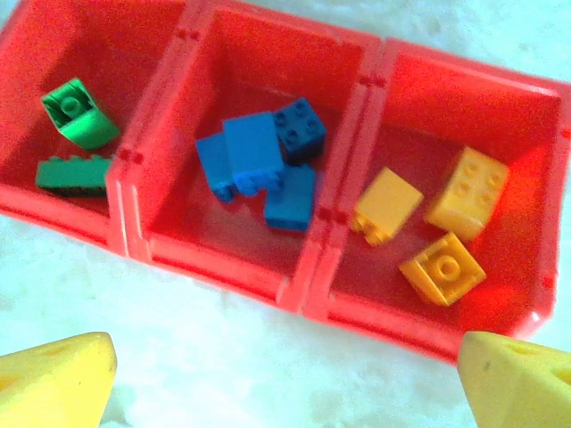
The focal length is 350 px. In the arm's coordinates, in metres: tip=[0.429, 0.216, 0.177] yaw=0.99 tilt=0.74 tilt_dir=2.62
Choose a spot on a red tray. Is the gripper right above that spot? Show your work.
Red tray: pixel (303, 294)
Going straight down, the gripper lands at: (298, 331)
Gap right in the image ≈ 0.005 m
Gap up in the image ≈ 0.023 m
Image right, in the arm's axes = (cos(yaw), sin(yaw)) = (cos(0.99), sin(0.99)) = (0.549, 0.836)
Image up, in the arm's axes = (-sin(yaw), cos(yaw)) = (-0.836, 0.549)
Move = gap right · image right + gap up · image up = 0.005 · (0.549, 0.836) + 0.023 · (-0.836, 0.549) = (-0.016, 0.017) m
New position = tip + move = (0.429, 0.216) + (-0.016, 0.017) = (0.413, 0.233) m
Distance to move = √((-0.016)² + 0.017²) = 0.023 m
Lined up (within 0.02 m)? 0.023 ≥ 0.02, so no
